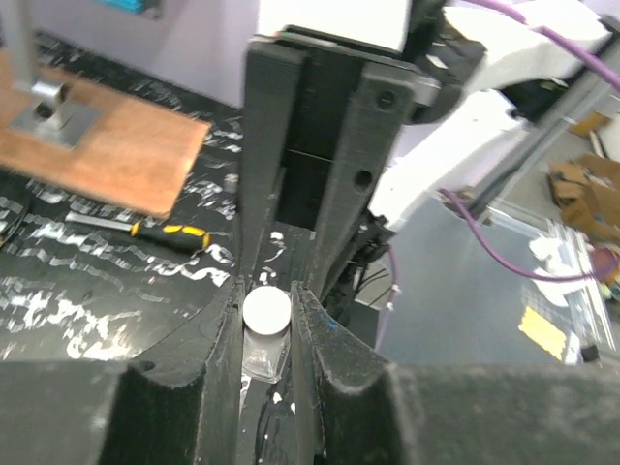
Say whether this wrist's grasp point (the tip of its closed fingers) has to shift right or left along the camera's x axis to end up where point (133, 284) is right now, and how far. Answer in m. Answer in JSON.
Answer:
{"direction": "left", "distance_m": 0.216}

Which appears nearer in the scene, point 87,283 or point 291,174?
point 291,174

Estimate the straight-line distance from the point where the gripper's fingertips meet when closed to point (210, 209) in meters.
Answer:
0.518

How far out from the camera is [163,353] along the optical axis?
78 millimetres

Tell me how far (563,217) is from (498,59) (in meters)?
2.556

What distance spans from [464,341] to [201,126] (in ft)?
1.858

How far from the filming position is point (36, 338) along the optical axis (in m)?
0.447

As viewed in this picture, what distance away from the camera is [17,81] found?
1.837ft

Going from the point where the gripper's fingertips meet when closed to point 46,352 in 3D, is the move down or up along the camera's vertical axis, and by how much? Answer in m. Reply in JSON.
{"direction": "down", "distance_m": 0.116}

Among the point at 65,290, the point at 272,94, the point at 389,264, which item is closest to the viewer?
the point at 272,94

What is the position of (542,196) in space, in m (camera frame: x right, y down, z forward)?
(1.369, -0.214, 2.586)

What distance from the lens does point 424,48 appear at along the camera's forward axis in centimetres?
26.3

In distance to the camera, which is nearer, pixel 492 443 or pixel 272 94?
pixel 492 443

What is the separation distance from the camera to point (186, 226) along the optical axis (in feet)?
1.997

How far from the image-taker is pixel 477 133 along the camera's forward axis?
49.5cm

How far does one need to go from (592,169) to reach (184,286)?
291.7 cm

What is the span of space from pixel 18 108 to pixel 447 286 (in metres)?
0.750

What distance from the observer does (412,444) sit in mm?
30

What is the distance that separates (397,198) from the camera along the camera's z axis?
530 mm

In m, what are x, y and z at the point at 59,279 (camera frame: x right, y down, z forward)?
(-0.313, 0.059, 0.496)

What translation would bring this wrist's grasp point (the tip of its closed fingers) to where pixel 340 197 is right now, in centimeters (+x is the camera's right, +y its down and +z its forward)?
(2.8, -3.4, 2.8)

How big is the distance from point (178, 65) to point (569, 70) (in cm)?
61.7

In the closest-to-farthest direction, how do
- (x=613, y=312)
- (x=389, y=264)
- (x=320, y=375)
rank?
(x=320, y=375), (x=389, y=264), (x=613, y=312)

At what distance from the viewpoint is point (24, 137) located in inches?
22.93

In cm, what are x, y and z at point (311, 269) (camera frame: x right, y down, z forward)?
(0.0, 1.6, 17.7)

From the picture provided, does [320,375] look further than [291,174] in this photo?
No

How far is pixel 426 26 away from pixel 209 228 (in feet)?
1.478
